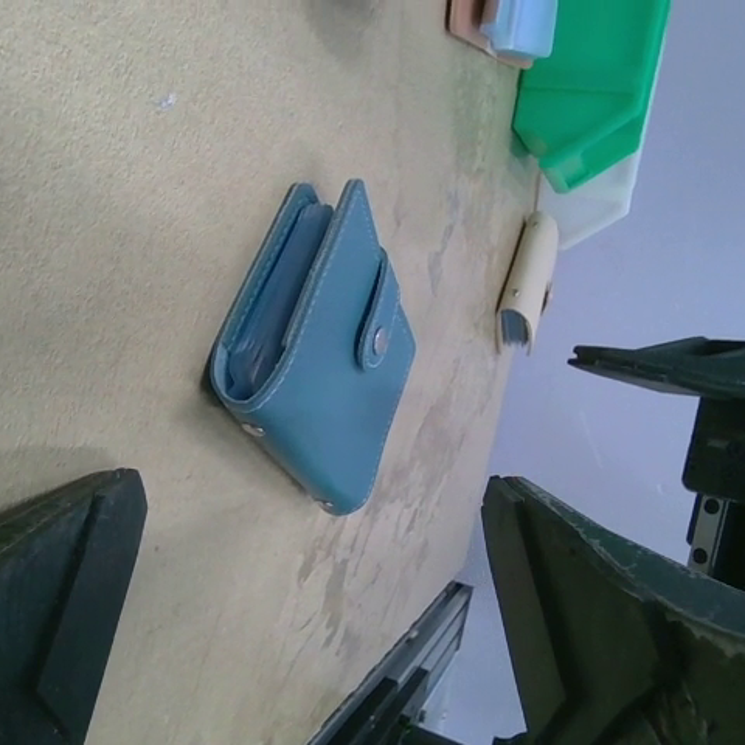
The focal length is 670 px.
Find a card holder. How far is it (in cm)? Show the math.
Location: (314, 349)
Edge pixels: (278, 463), (365, 191)
Apparent size = sqrt((365 - 278)**2 + (463 - 191)**2) = 286 px
Actual size ~ 8.4 cm
Depth = focal length * actual size / apparent size = 670 * 8.4 / 286 = 19.7 cm
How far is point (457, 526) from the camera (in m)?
0.61
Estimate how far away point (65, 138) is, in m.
0.12
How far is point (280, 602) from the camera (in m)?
0.26
